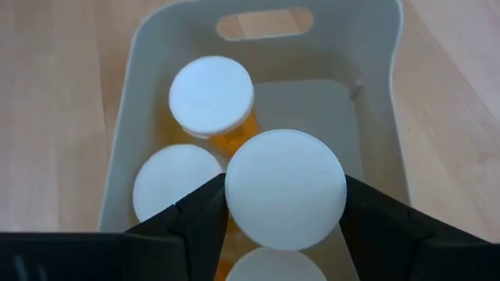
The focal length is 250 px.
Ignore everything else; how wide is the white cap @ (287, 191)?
Approx. 43 mm.
